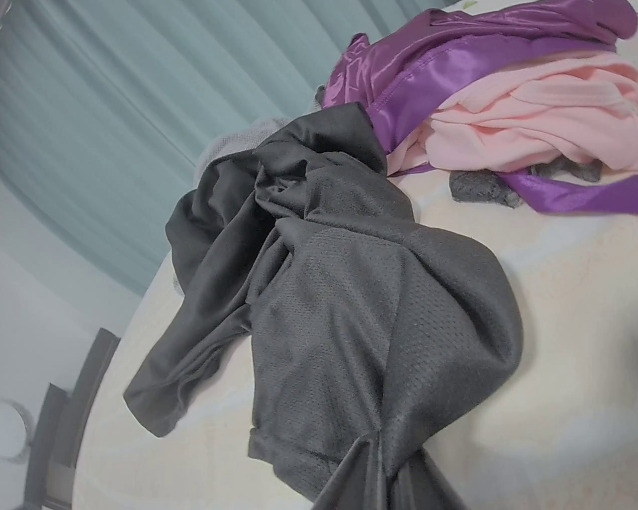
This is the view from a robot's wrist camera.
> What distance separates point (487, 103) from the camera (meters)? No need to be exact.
0.12
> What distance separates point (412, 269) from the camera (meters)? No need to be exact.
0.09
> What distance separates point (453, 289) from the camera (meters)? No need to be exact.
0.08
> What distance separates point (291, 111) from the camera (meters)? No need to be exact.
1.30
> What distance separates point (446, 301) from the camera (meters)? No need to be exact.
0.07
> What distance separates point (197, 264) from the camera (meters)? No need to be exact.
0.24
